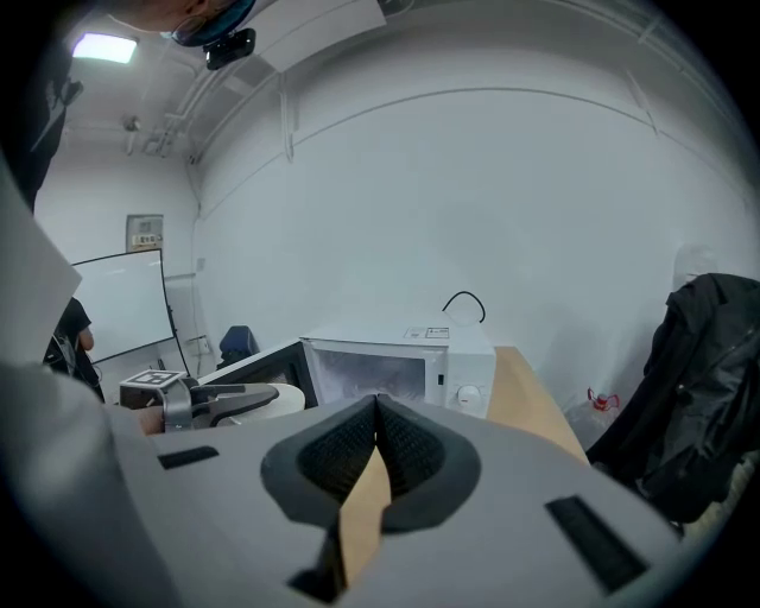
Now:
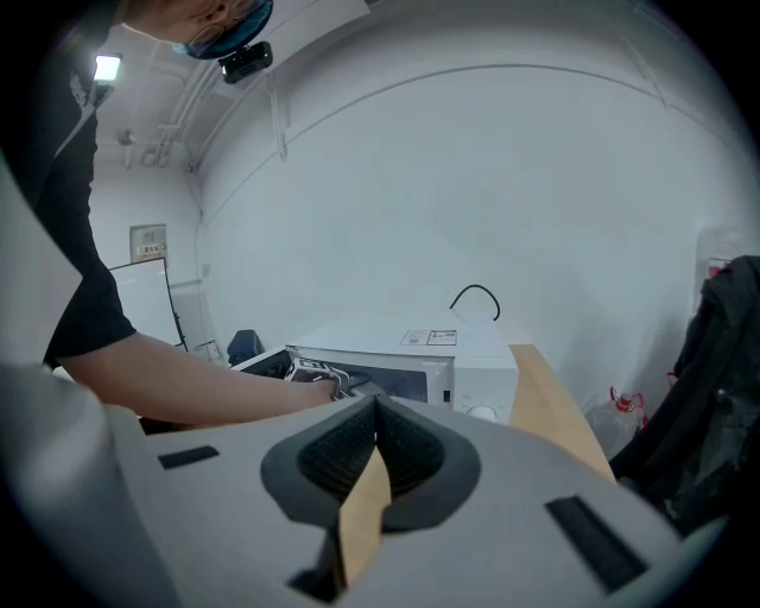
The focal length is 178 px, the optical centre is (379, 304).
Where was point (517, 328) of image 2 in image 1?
[501, 332]
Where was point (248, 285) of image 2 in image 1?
[245, 281]
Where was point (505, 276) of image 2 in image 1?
[491, 284]
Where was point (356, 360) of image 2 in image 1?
[362, 349]
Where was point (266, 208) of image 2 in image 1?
[269, 207]
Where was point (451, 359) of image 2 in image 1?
[446, 348]
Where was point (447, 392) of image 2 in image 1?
[441, 376]
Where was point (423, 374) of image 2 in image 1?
[422, 361]
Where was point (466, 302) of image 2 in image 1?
[456, 306]
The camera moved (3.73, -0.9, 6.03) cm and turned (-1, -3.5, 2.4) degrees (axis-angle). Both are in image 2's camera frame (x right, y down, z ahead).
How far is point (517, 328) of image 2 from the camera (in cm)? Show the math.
Match in image 1: (501, 332)
Lens distortion: too large to triangulate
Estimated depth ≈ 64.0 cm
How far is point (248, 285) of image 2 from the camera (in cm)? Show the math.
Match in image 1: (245, 281)
Lens distortion: too large to triangulate
Estimated depth ≈ 126.2 cm
